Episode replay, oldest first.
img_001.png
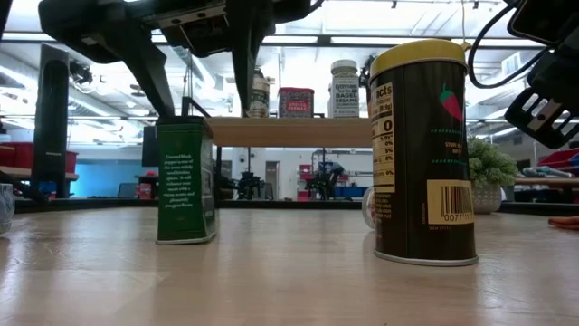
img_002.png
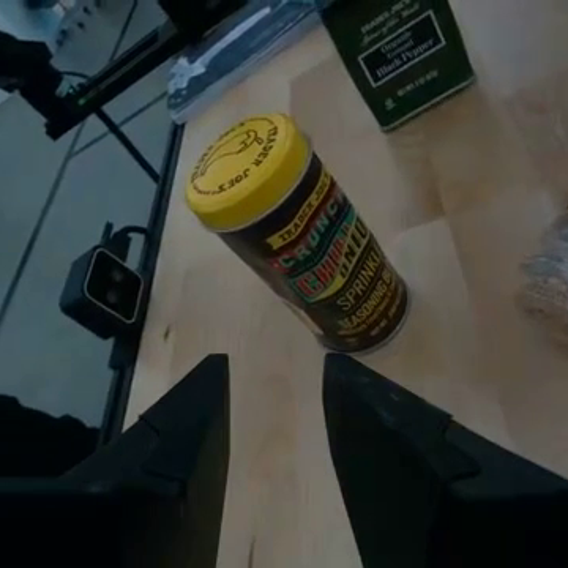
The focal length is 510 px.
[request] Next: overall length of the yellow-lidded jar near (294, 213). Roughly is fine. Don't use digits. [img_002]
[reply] Eleven centimetres.
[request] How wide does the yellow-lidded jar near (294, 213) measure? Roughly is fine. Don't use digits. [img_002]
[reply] Five centimetres.
